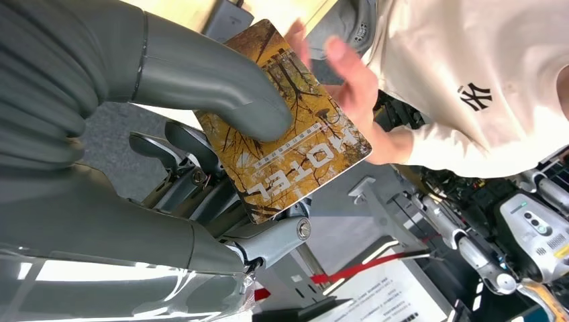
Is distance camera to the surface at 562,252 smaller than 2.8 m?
Yes.
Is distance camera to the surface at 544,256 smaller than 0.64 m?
No.
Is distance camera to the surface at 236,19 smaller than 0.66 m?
Yes.
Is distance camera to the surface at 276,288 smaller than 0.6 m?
No.
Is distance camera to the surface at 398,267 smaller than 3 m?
No.
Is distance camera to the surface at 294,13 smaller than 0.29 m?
No.
